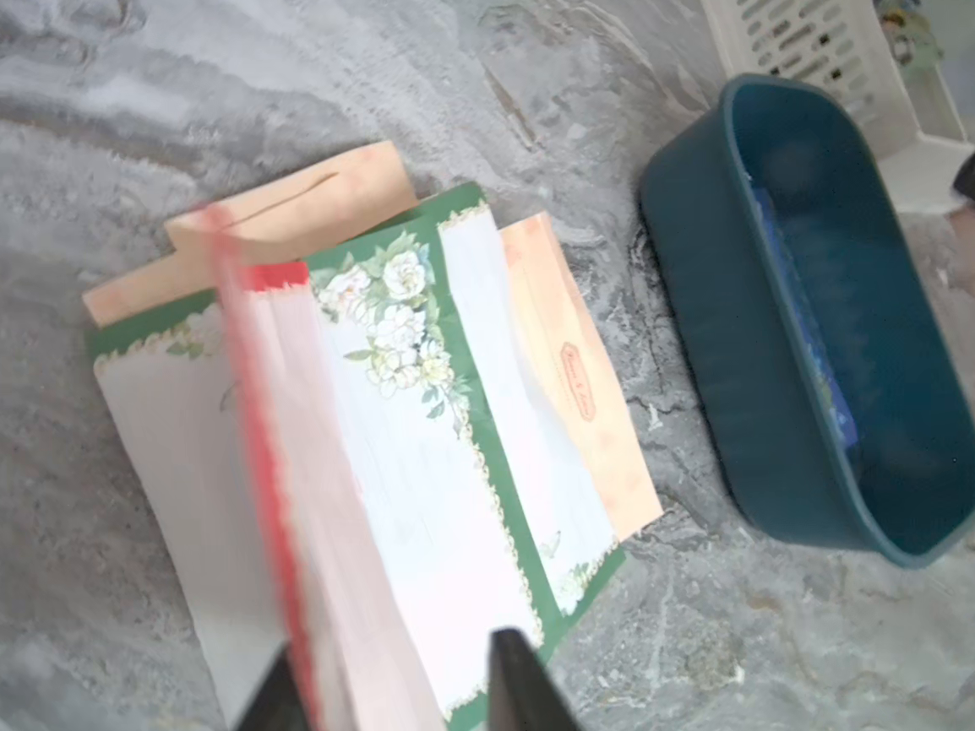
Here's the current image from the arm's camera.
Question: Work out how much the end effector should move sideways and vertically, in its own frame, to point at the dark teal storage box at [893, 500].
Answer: right by 0.277m, then down by 0.134m

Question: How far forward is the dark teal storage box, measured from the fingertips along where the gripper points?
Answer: 0.183m

